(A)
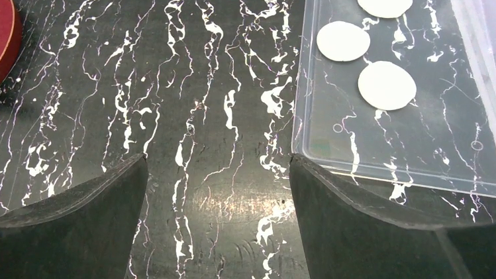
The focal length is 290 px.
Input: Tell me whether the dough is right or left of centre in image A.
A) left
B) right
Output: B
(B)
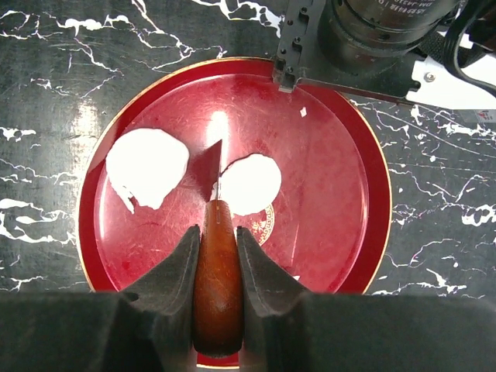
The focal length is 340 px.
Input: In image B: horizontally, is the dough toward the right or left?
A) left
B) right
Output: A
